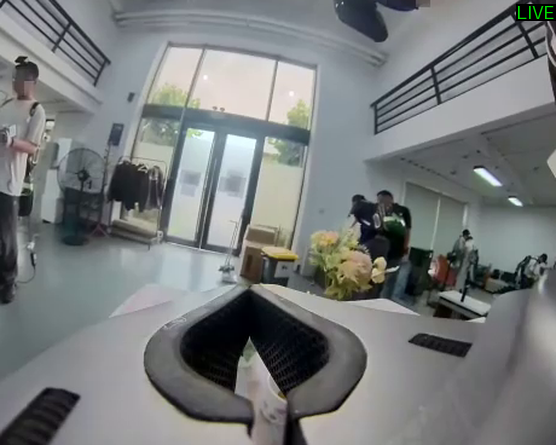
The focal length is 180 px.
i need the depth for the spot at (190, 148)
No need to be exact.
Roughly 2.9 meters

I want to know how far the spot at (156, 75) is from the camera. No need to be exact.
Roughly 2.4 meters

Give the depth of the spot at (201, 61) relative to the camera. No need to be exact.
Roughly 2.6 meters

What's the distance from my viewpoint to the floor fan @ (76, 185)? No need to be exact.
Roughly 1.8 meters

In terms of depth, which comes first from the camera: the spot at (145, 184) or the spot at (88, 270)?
The spot at (88, 270)

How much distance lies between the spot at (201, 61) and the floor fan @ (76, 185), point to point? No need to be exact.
Roughly 3.3 meters

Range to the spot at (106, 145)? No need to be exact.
Roughly 2.2 meters

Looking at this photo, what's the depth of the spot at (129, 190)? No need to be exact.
Roughly 2.2 meters

